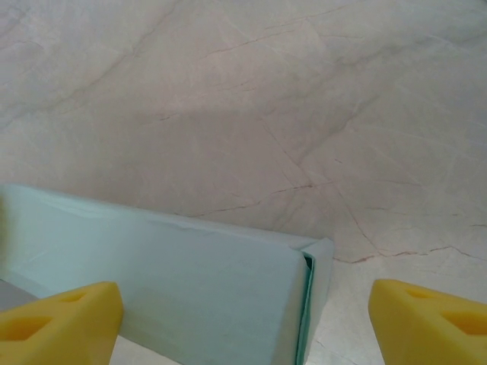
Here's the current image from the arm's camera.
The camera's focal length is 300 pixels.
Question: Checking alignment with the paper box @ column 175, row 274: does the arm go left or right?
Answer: left

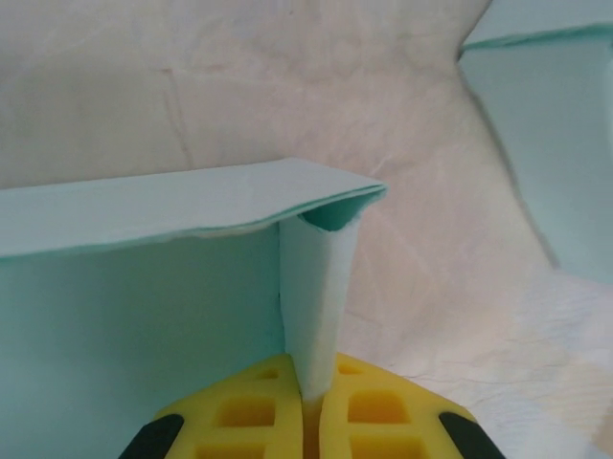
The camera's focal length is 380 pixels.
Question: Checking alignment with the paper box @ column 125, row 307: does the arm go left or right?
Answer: left

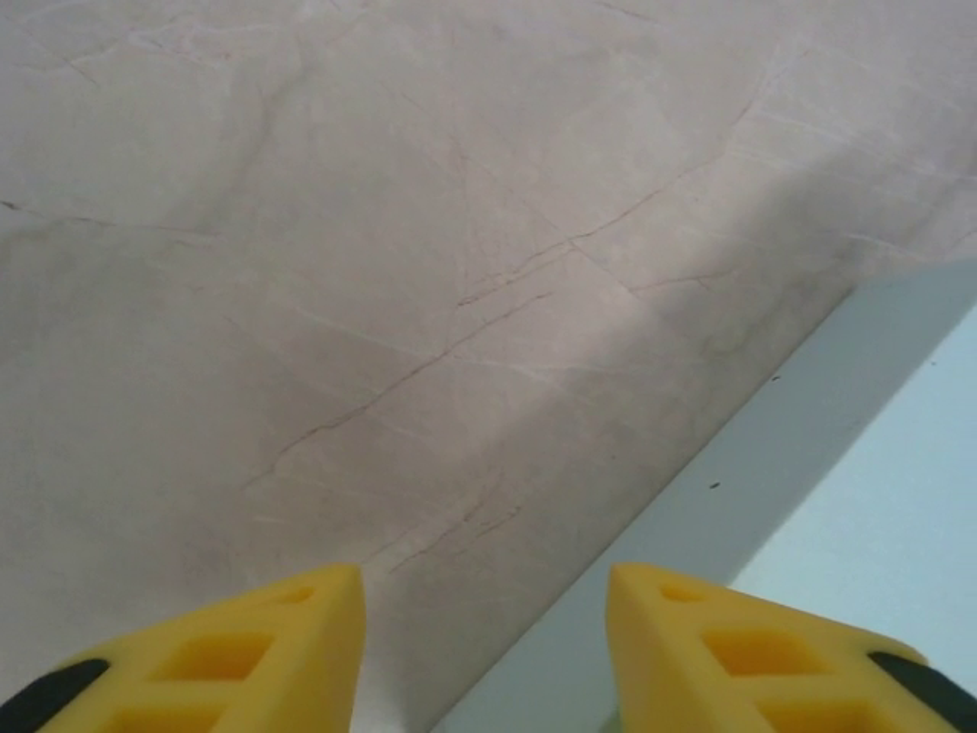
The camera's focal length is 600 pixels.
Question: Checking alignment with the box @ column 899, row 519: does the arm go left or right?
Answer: right

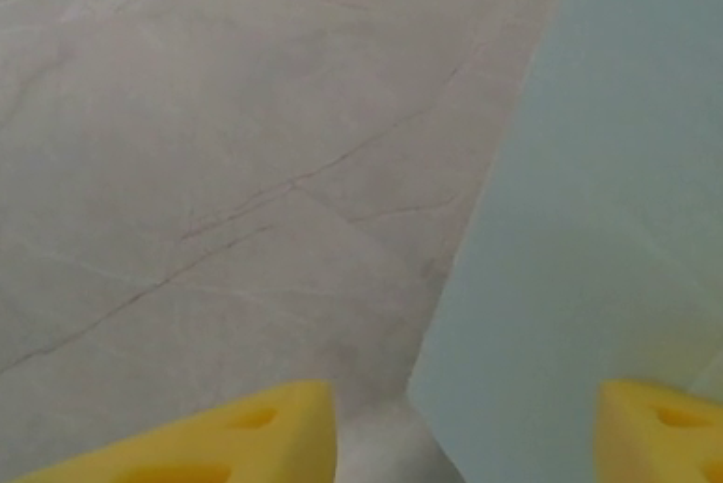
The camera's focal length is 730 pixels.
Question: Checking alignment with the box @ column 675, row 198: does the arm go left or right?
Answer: right

